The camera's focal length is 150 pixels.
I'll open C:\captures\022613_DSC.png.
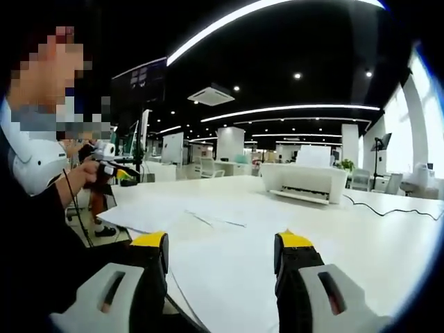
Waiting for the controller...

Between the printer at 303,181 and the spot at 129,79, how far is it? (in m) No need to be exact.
approx. 1.34 metres

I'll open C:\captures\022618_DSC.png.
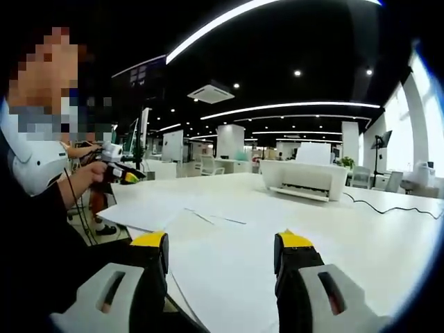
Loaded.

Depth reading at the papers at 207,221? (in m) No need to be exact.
approx. 0.34 metres

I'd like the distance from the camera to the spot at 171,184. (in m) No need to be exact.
approx. 0.73 metres

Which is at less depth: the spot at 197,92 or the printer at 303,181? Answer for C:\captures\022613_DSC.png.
the printer at 303,181

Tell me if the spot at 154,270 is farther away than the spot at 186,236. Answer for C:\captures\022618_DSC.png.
no

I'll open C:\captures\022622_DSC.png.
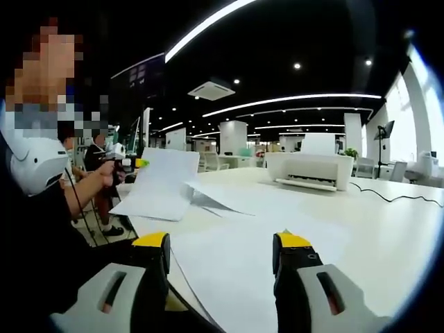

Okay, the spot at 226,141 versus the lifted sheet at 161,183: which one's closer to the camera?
the lifted sheet at 161,183

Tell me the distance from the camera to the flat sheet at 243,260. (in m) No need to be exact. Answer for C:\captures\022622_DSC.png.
approx. 0.17 metres

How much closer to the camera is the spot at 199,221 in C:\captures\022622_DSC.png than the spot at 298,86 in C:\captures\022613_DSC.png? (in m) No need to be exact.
2.64 metres

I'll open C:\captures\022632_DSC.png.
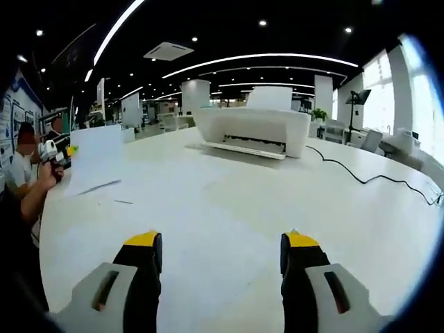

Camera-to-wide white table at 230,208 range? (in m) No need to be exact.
approx. 0.22 metres

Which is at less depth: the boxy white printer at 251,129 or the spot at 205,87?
the boxy white printer at 251,129

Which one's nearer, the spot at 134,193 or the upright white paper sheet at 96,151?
the spot at 134,193

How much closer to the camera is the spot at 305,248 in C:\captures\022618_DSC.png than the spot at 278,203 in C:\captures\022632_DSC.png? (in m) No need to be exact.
0.15 metres

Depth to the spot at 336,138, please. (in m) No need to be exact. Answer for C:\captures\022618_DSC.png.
approx. 4.73 metres

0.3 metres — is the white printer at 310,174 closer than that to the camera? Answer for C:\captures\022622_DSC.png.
no

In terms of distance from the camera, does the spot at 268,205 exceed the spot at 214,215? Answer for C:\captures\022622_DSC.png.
yes

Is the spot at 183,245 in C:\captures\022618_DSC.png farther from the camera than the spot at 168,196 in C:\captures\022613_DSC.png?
no

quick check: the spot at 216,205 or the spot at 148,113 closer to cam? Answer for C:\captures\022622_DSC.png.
the spot at 216,205

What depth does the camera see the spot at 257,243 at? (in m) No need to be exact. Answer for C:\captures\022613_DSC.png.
approx. 0.25 metres

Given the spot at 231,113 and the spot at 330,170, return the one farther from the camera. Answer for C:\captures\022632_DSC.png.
the spot at 231,113

